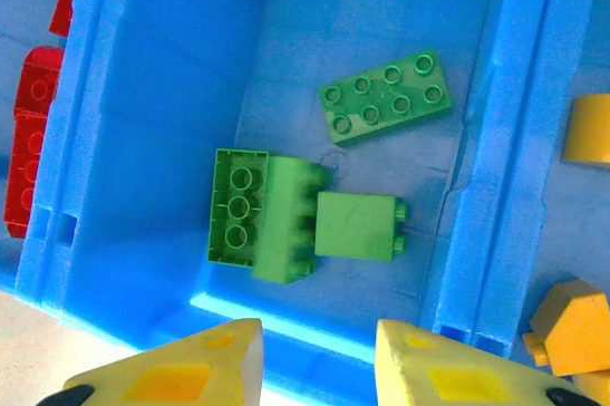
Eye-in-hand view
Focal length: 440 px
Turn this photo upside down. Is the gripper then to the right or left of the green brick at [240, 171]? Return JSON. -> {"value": "left"}
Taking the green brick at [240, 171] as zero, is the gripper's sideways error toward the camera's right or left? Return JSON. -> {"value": "right"}
